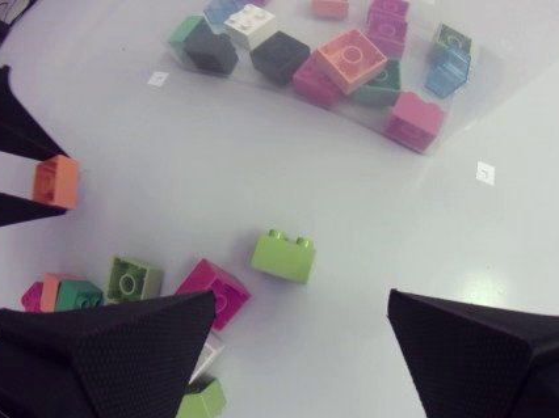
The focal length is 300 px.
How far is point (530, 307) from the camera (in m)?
0.168
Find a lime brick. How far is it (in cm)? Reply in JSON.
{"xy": [285, 256], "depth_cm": 15.4}
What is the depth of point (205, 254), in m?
0.188
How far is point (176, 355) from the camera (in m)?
0.074
